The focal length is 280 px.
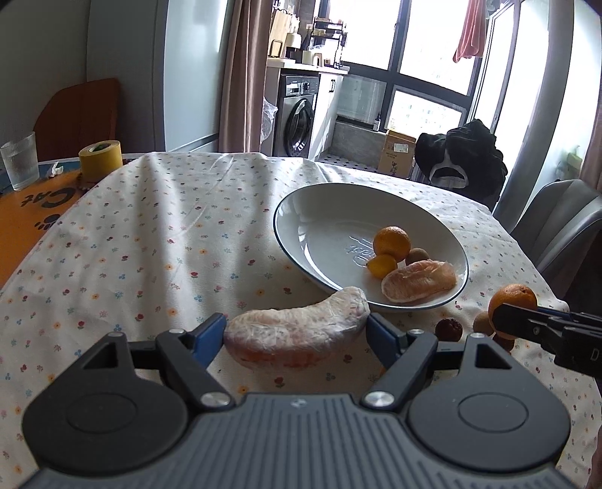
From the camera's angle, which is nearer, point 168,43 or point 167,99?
point 168,43

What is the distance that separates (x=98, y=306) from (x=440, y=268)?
0.30 m

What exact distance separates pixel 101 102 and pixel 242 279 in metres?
0.96

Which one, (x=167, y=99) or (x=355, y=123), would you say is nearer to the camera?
(x=167, y=99)

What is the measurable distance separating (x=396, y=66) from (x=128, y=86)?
235.4cm

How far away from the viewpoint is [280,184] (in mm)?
387

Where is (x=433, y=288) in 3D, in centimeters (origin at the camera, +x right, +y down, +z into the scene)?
(12.1, 3.3, 22.5)

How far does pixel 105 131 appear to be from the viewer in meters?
0.72

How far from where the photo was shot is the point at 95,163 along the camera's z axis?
348 mm

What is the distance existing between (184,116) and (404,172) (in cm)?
192.6

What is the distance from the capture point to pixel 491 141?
36.71 inches

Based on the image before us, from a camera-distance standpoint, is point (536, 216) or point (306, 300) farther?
point (536, 216)

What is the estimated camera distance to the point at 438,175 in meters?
1.08

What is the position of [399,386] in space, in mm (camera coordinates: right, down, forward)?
(27, 35, 64)

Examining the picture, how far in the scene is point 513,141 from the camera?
111.7 cm

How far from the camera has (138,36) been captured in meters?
0.61

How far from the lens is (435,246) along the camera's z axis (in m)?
0.29

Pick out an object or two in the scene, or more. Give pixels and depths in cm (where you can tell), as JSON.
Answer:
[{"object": "small yellow citrus", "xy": [380, 265], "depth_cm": 25.3}, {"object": "floral cloth", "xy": [150, 241], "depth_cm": 25.7}, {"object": "white bowl", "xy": [320, 222], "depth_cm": 31.1}, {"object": "glass", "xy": [19, 161]}, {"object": "yellow tape roll", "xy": [101, 159], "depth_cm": 35.1}, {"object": "dark red fruit", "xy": [448, 328], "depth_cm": 20.7}]
